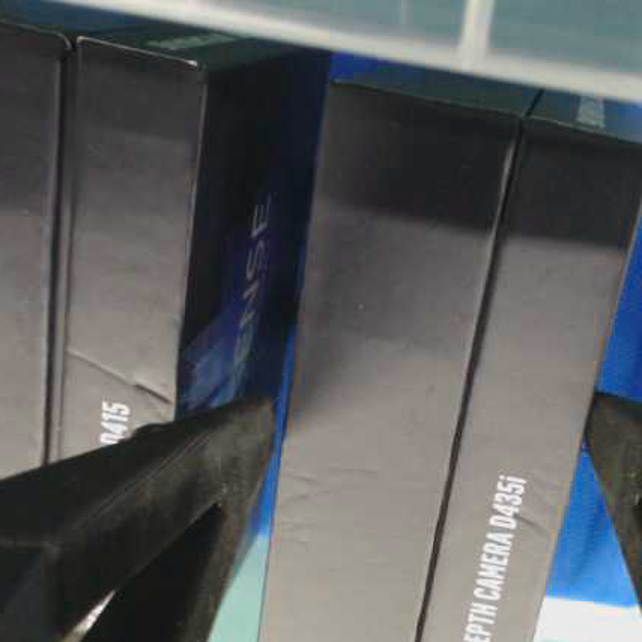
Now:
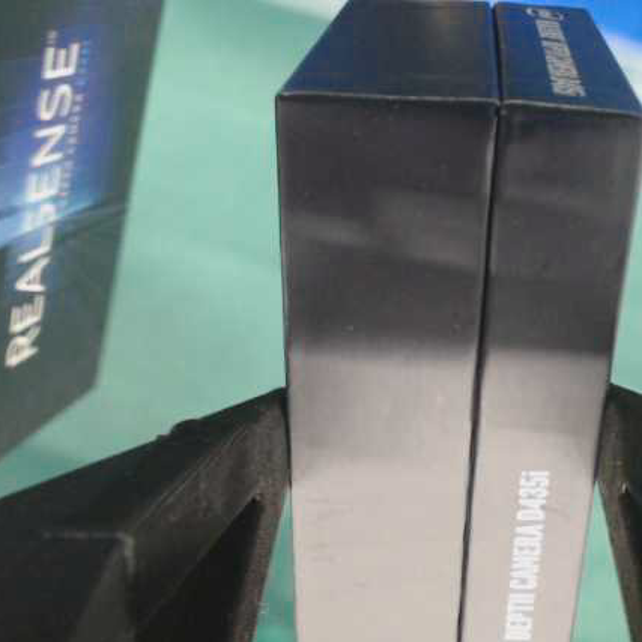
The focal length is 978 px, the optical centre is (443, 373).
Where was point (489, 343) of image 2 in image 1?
moved
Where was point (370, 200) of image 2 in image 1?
moved
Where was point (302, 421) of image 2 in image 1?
moved
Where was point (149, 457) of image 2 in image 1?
on the gripper
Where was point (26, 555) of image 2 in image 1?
on the gripper
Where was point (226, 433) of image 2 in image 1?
on the gripper
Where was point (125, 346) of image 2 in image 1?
out of view
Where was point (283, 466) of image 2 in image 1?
on the gripper
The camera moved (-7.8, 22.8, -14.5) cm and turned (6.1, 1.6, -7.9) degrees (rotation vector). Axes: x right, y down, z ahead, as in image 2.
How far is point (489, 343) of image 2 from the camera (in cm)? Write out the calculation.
Same point in image 1: it moved, so can't triangulate
Depth ≈ 13.2 cm
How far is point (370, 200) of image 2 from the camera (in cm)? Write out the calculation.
Same point in image 1: it moved, so can't triangulate
Depth ≈ 12.1 cm
